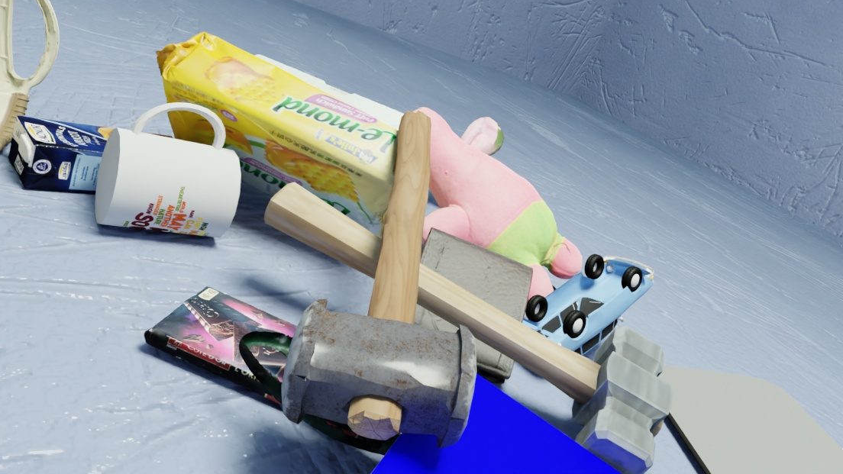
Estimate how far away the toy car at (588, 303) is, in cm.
63.1
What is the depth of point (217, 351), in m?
0.44
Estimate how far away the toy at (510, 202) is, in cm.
70.2
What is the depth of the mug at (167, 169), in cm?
55.7
